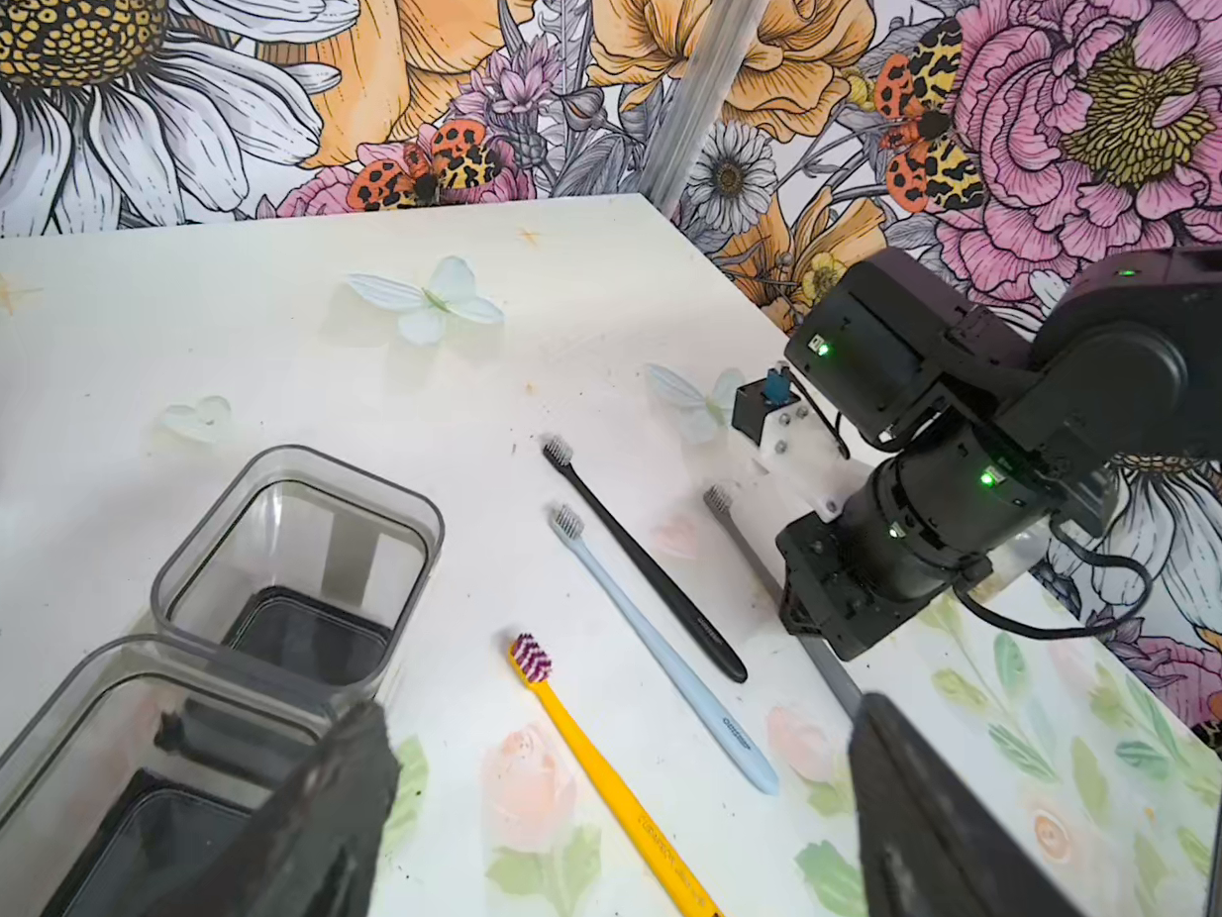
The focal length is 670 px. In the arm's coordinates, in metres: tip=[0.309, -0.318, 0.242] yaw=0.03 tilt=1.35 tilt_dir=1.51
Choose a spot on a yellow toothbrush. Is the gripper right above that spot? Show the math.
Yellow toothbrush: at (623, 807)
Spot straight below the gripper: below the picture
Gap right in the picture ~ 0.091 m
Gap up in the picture ~ 0.073 m
Picture right, in the arm's axes = (cos(yaw), sin(yaw)) = (cos(0.03), sin(0.03)) = (1.000, 0.030)
Picture up, in the arm's axes = (-sin(yaw), cos(yaw)) = (-0.030, 1.000)
Move = gap right * picture right + gap up * picture up = 0.091 * (1.000, 0.030) + 0.073 * (-0.030, 1.000) = (0.089, 0.076) m
New position = tip + move = (0.309, -0.318) + (0.089, 0.076) = (0.398, -0.242) m
Distance to move = sqrt(0.089**2 + 0.076**2) = 0.117 m
Lined up (within 0.02 m)? 0.117 >= 0.02, so no
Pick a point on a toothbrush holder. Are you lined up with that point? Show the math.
Toothbrush holder: at (302, 549)
Spot straight below the gripper: below the picture
Gap right in the picture ~ -0.077 m
Gap up in the picture ~ 0.132 m
Picture right, in the arm's axes = (cos(yaw), sin(yaw)) = (cos(0.03), sin(0.03)) = (1.000, 0.030)
Picture up, in the arm's axes = (-sin(yaw), cos(yaw)) = (-0.030, 1.000)
Move = gap right * picture right + gap up * picture up = -0.077 * (1.000, 0.030) + 0.132 * (-0.030, 1.000) = (-0.081, 0.130) m
New position = tip + move = (0.309, -0.318) + (-0.081, 0.130) = (0.228, -0.188) m
Distance to move = sqrt((-0.081)**2 + 0.130**2) = 0.153 m
Lined up (within 0.02 m)? 0.153 >= 0.02, so no
